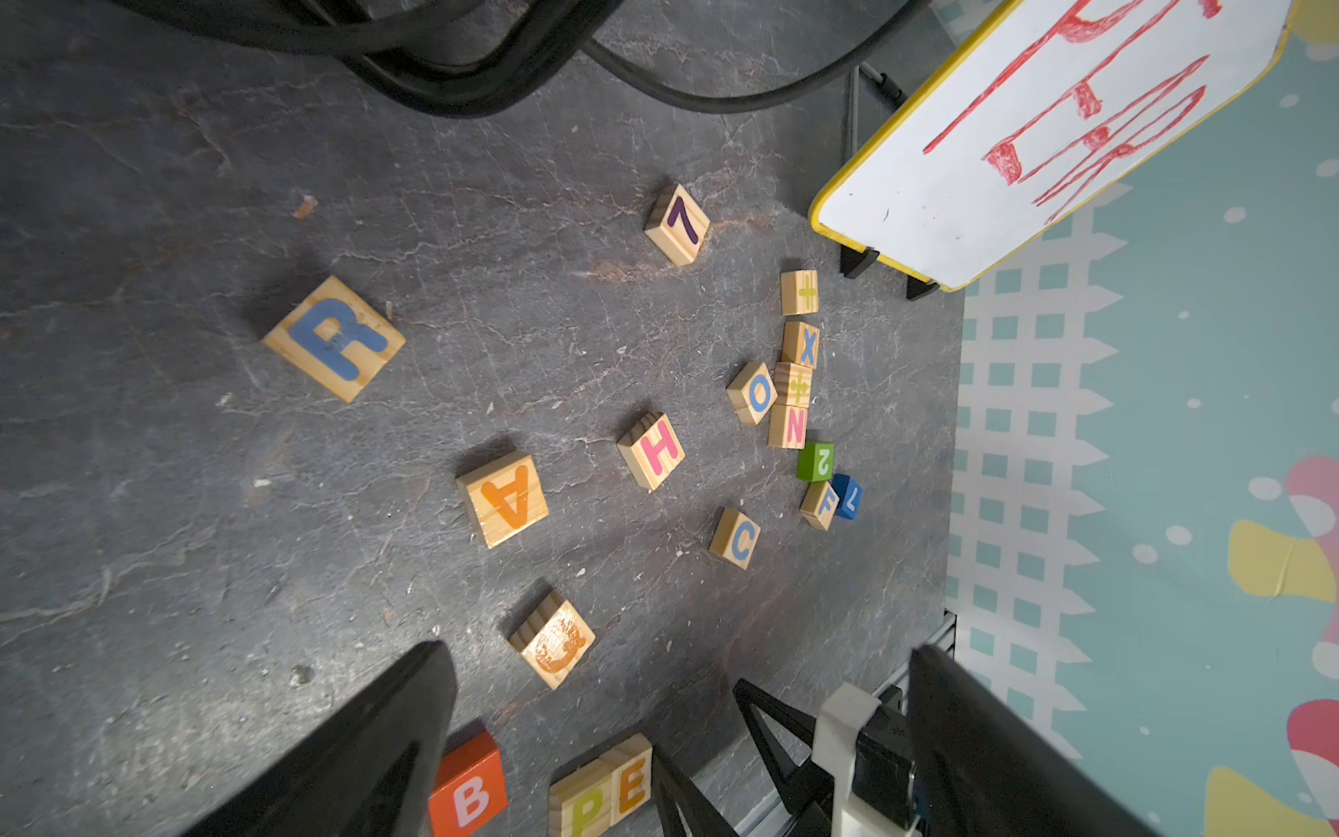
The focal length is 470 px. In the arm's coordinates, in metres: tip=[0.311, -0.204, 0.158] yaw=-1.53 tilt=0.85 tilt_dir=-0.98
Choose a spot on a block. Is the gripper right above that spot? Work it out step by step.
Block: pixel (503, 497)
Where the gripper would land: (440, 519)
Error right in the picture ≈ 0.021 m
Error up in the picture ≈ 0.008 m
Picture right, in the arm's axes = (cos(yaw), sin(yaw)) = (cos(-1.53), sin(-1.53)) = (0.041, -0.999)
Picture up, in the arm's axes = (-sin(yaw), cos(yaw)) = (0.999, 0.041)
Move = error right * picture right + error up * picture up = 0.021 * (0.041, -0.999) + 0.008 * (0.999, 0.041) = (0.009, -0.021) m
Goal = tip + move = (0.311, -0.204) + (0.009, -0.021) = (0.320, -0.225) m
Length of the move = sqrt(0.009^2 + (-0.021)^2) = 0.023 m
Lined up (within 0.02 m)? 0.023 >= 0.02, so no
